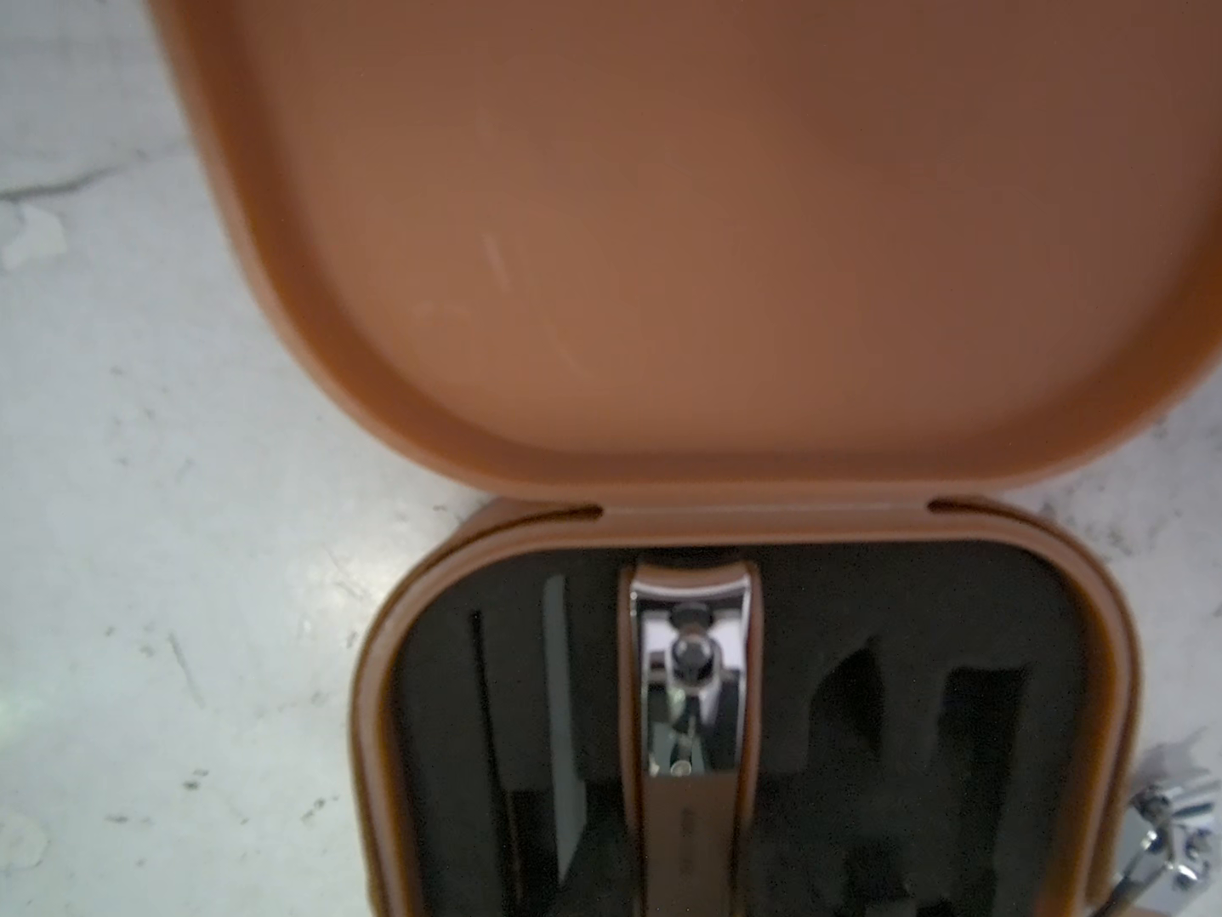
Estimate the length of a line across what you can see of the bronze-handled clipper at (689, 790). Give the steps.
Actual size: about 1.7 cm
Opposite edges: (624, 790), (753, 790)
Size in the image = 753 - 624 = 129 px
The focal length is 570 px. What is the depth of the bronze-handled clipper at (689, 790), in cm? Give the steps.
Distance = focal length * actual size / size in the image = 570 * 1.7 / 129 = 7.5 cm
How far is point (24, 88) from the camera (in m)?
0.064
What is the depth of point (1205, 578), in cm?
9.0
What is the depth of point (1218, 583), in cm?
9.0
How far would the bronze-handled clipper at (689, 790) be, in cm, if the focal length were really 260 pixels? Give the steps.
Distance = focal length * actual size / size in the image = 260 * 1.7 / 129 = 3.4 cm
